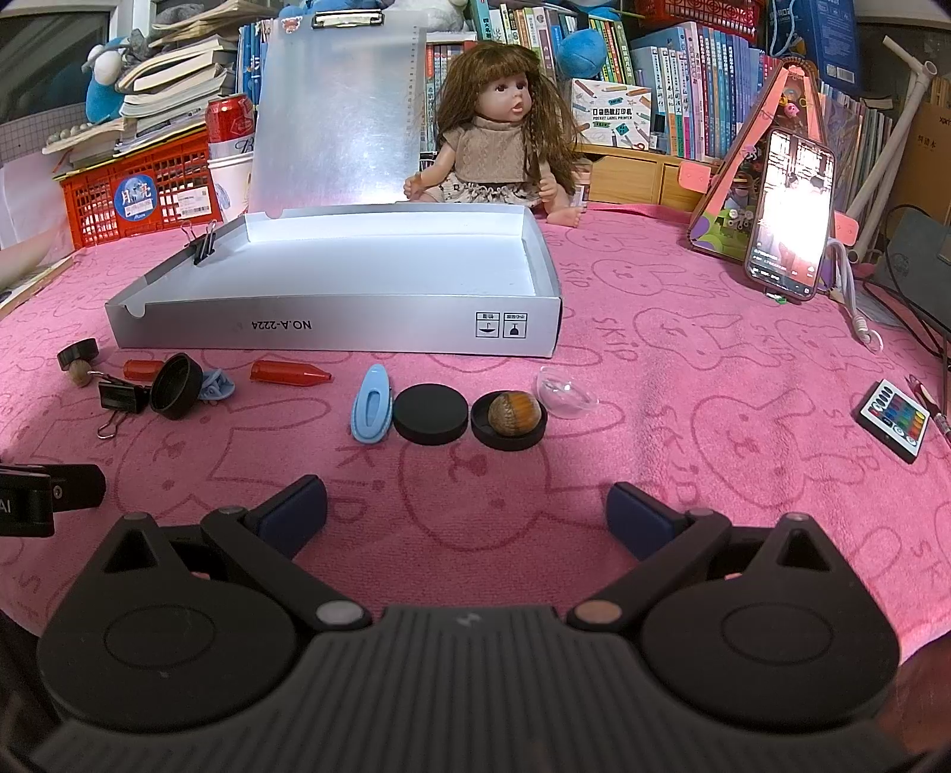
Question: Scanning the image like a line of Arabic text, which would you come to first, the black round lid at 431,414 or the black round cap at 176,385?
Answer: the black round lid

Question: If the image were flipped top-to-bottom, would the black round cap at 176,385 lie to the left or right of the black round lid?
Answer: left

